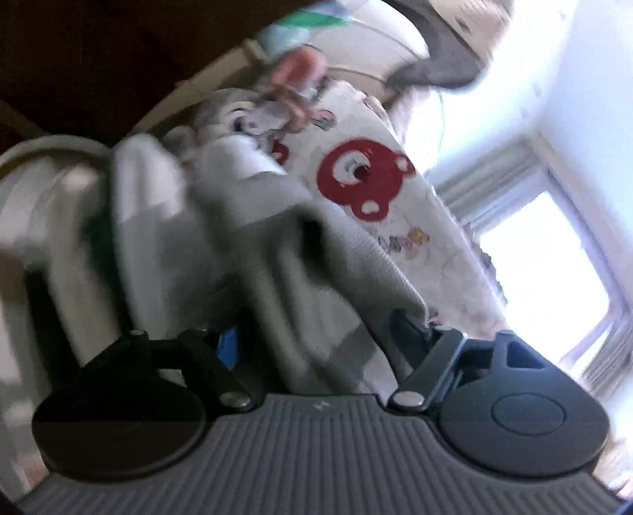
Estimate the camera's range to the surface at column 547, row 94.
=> It's about 71.5 inches away.
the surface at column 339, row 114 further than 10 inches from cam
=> yep
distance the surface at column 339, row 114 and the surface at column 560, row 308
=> Close to 100.0 inches.
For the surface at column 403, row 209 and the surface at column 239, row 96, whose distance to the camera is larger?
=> The surface at column 403, row 209, it's more distant.
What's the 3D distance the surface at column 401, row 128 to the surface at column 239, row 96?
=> 31.1 inches or so.
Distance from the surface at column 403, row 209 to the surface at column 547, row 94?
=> It's about 100.9 inches.
